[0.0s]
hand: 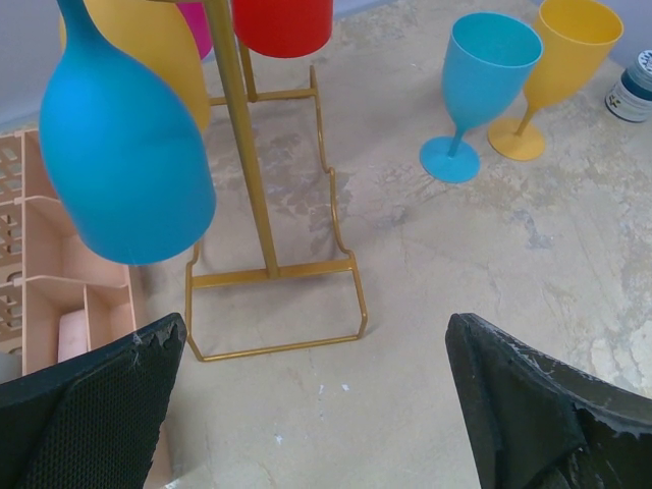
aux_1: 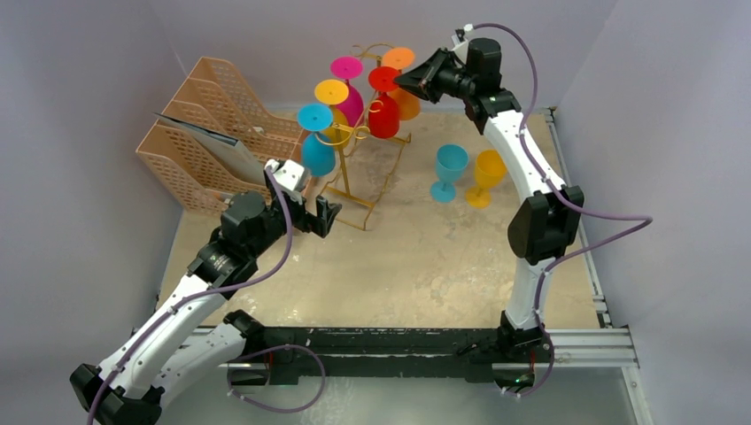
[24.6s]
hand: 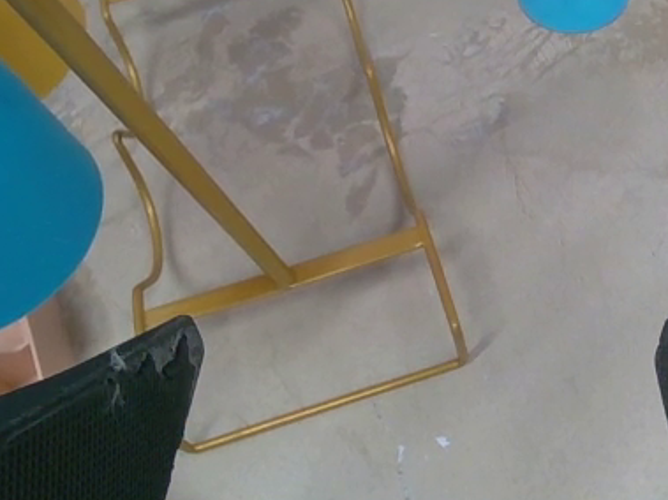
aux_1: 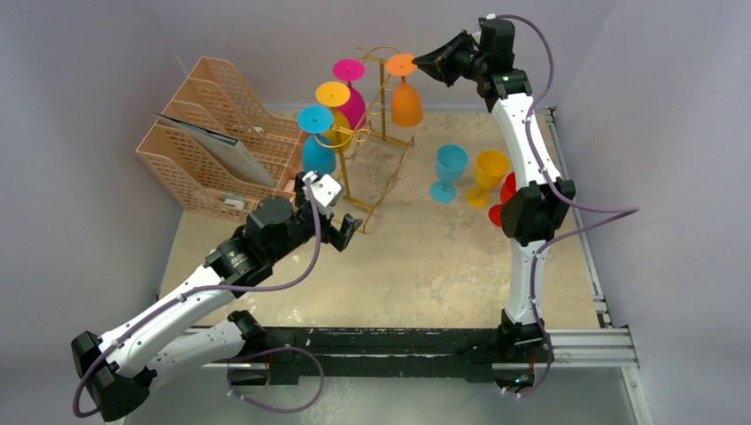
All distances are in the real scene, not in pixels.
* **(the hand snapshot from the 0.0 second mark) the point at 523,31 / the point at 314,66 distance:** 29.6 centimeters
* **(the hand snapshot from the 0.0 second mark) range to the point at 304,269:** 39.6 centimeters
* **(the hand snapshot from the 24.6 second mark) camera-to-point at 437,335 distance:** 40.6 centimeters
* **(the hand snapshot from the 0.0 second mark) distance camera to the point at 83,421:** 9.1 centimeters
